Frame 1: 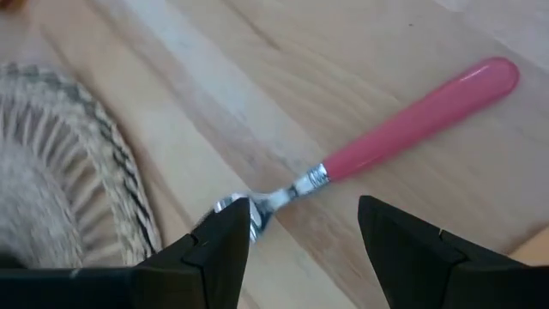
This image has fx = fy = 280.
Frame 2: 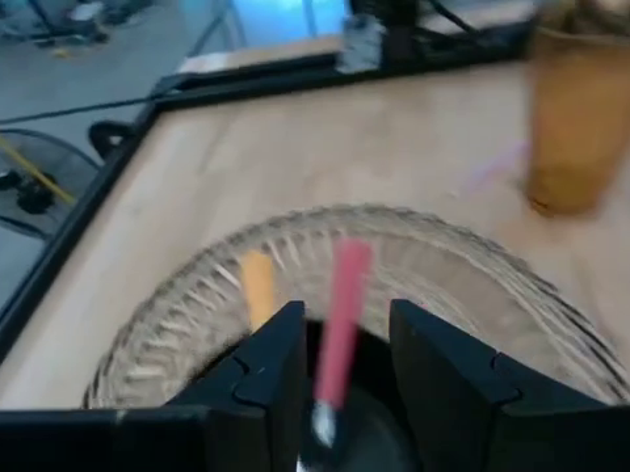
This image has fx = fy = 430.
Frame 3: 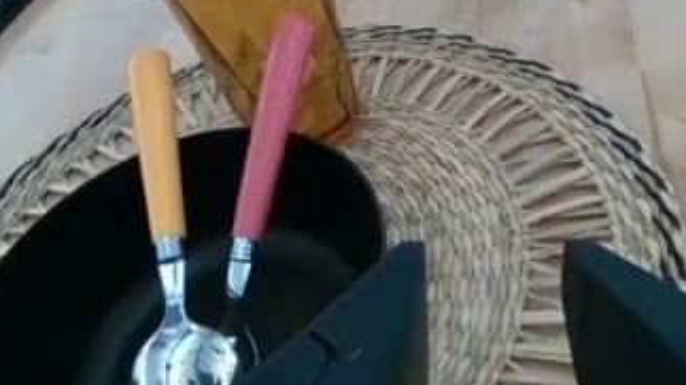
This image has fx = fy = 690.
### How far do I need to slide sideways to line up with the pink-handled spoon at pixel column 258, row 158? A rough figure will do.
0.08 m to the left

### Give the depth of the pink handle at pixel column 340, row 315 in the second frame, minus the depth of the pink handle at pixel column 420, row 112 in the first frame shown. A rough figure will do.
0.12 m

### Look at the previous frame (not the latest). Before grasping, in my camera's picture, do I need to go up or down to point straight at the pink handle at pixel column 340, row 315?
down

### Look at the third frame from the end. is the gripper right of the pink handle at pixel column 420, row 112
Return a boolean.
false

